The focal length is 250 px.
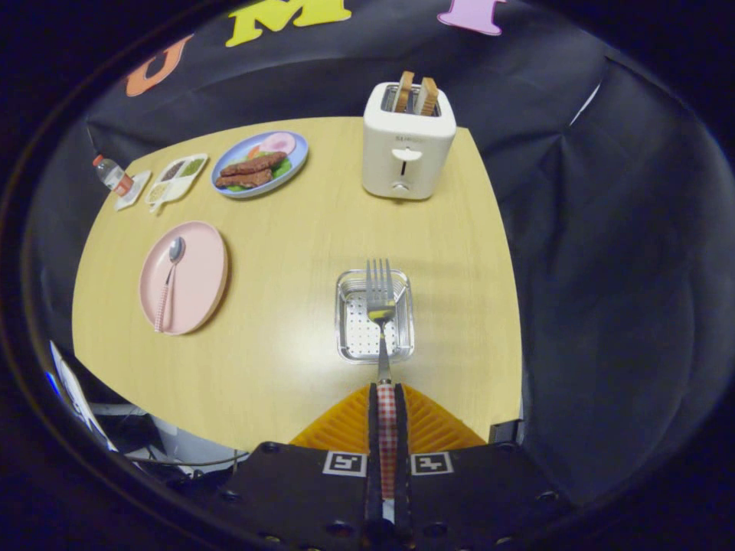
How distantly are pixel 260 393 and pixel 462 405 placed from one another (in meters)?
0.293

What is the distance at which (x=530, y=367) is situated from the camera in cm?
73.9

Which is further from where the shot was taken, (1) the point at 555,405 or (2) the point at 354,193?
(1) the point at 555,405

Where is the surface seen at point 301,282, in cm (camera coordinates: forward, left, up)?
(36.3, 10.0, -1.2)

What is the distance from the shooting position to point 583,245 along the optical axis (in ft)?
1.782

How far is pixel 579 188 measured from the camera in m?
0.507

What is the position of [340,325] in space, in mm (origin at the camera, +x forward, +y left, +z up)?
(308, 35, -73)

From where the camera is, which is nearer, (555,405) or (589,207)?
(589,207)

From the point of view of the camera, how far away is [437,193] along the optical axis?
44.0 cm

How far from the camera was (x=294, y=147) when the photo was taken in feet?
1.499

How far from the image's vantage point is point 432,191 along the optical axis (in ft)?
1.329

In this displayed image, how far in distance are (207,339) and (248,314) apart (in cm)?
9.3

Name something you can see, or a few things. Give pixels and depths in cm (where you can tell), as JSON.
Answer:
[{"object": "toaster", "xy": [406, 145], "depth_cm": 28.5}, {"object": "wire cutlery holder", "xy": [373, 315]}, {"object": "table", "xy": [281, 366], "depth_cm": 31.2}, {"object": "pink plate", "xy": [184, 277], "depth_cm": 35.2}]

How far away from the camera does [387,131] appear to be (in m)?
0.264

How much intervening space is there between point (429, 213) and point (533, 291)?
0.698 meters

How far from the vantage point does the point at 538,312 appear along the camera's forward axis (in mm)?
774

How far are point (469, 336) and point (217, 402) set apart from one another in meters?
0.416

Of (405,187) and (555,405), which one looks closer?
(405,187)
